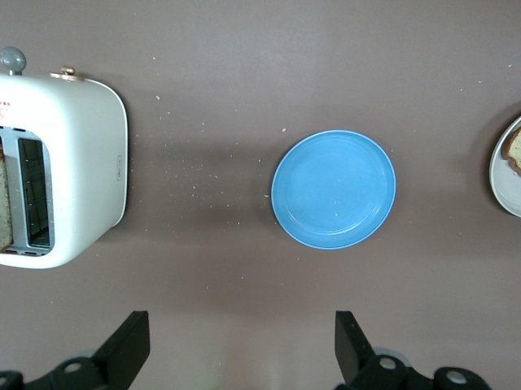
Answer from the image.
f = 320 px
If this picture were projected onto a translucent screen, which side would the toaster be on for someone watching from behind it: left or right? right
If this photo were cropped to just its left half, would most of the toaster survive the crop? yes
